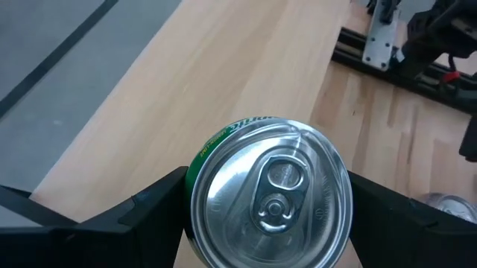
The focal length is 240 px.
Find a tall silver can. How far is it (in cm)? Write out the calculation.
Position in the image: (269, 185)
Opposite edges: (186, 192), (351, 192)
Apparent size = 351 - 186 = 165 px
Real size ≈ 5.6 cm
Distance from the camera = focal length × real size / apparent size = 240 × 5.6 / 165 = 8.1 cm
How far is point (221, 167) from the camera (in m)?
0.08
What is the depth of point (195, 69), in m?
0.26
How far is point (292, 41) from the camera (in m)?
0.29
